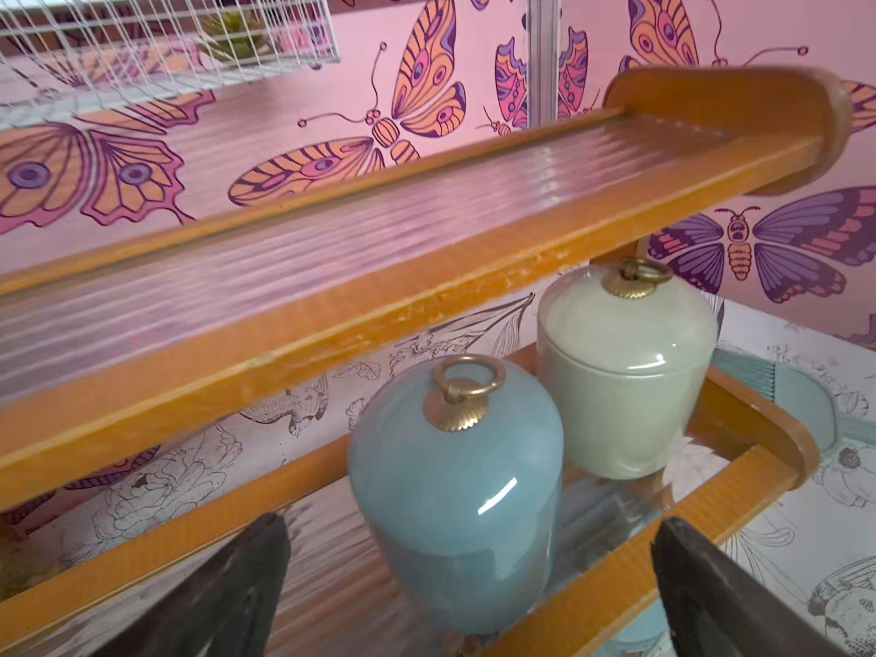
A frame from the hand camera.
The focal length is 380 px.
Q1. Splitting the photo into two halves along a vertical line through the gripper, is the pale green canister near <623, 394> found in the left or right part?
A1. right

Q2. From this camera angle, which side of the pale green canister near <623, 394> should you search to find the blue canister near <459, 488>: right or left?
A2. left

